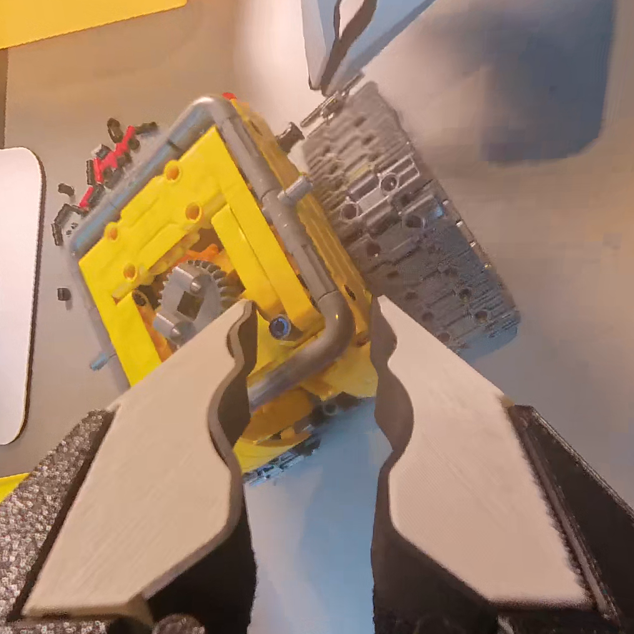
Query: Which has more distance from the camera: the point at (240, 17) or the point at (190, 210)? Use a full sentence.
Result: Of the point at (190, 210) and the point at (240, 17), the one with the larger depth is the point at (240, 17).
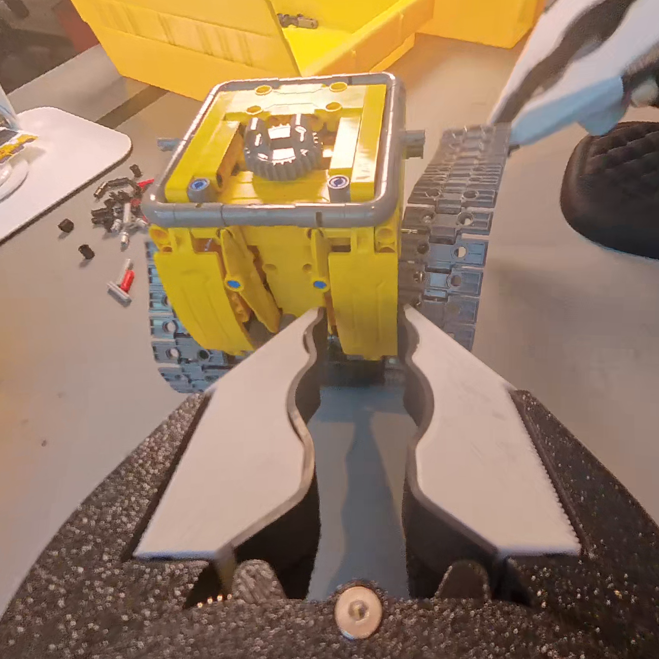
Query: Which has more distance from the camera: the point at (10, 474) or the point at (497, 655)? Use a full sentence.
Result: Of the point at (497, 655) and the point at (10, 474), the one with the larger depth is the point at (10, 474).
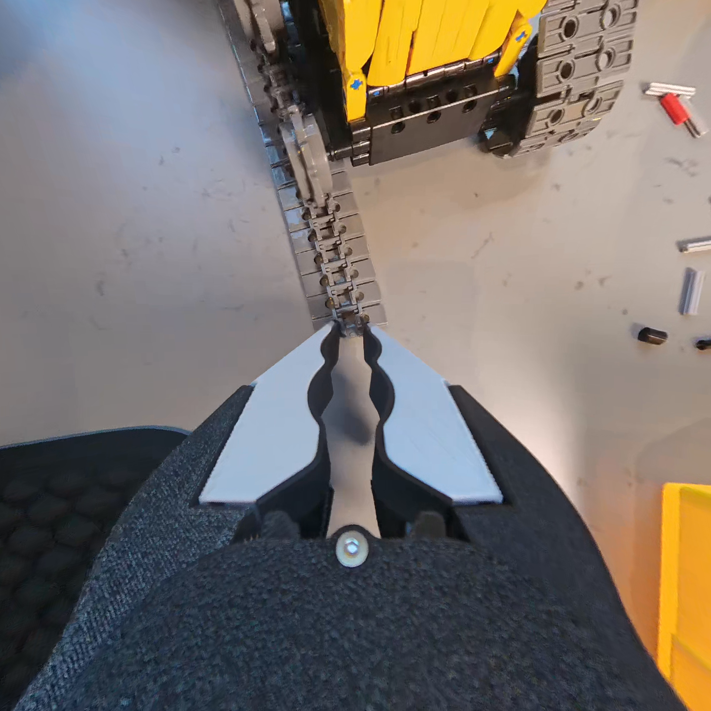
Query: Which has more distance from the camera: the point at (505, 346) or the point at (304, 381)? Use a full sentence.
Result: Of the point at (304, 381) and the point at (505, 346), the one with the larger depth is the point at (505, 346).
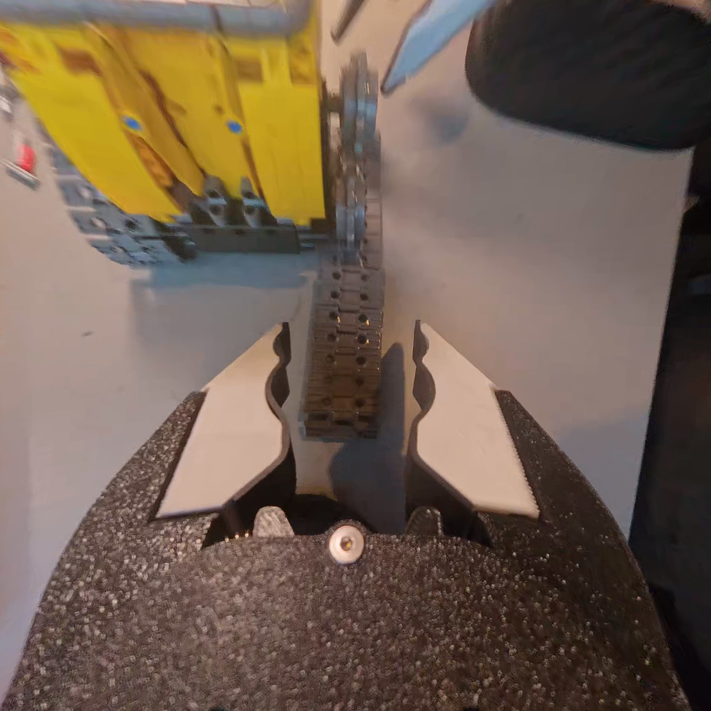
Query: Which has more distance from the camera: the point at (387, 286) or the point at (527, 603)? Use a full sentence.
Result: Of the point at (527, 603) and the point at (387, 286), the one with the larger depth is the point at (387, 286).
